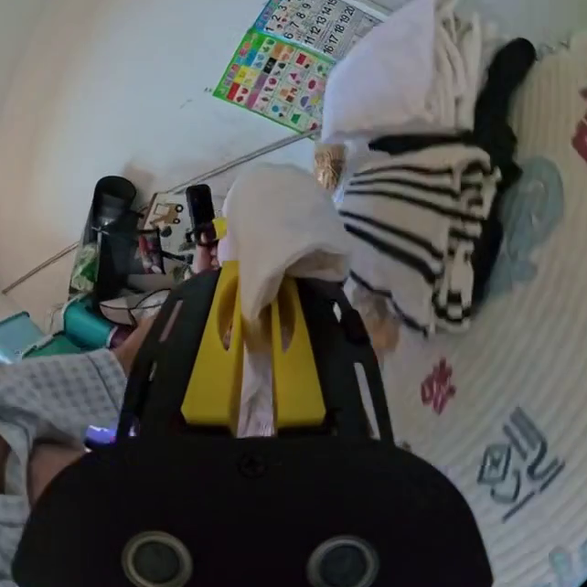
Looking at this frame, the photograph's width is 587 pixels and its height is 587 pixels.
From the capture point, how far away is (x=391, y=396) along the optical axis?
0.849 feet

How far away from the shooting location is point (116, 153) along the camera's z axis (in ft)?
3.484

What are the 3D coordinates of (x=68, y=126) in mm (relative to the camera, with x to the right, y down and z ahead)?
(-1323, -976, 926)

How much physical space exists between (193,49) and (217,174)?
2.448 feet

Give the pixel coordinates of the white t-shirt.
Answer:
(279,219)

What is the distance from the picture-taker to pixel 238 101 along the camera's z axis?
1.075 m

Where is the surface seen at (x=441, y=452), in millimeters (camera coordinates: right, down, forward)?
(120, 126, 167)

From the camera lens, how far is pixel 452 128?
0.568 ft

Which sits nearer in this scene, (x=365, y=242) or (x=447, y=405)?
(x=447, y=405)

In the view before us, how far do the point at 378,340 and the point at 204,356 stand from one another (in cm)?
28.4

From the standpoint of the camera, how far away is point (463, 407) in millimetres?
168

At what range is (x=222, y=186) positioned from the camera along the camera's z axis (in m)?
1.238

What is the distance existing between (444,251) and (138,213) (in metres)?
1.375

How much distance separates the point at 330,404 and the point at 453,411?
175mm

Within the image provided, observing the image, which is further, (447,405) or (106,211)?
(106,211)

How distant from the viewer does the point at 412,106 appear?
18.0 centimetres

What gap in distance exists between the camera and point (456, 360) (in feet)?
0.636

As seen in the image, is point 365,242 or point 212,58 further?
point 212,58
